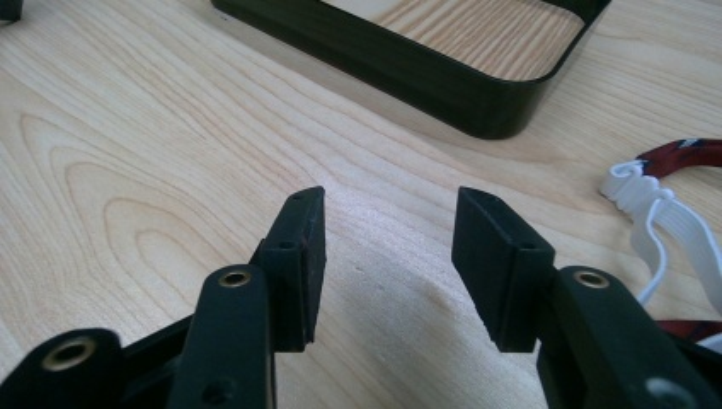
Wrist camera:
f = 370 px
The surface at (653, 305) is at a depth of twelve centimetres.
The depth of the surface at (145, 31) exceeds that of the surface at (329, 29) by four centimetres.
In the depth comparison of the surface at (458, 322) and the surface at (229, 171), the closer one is the surface at (458, 322).
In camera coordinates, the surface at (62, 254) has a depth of thirteen centimetres.
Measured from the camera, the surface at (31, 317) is twelve centimetres away.
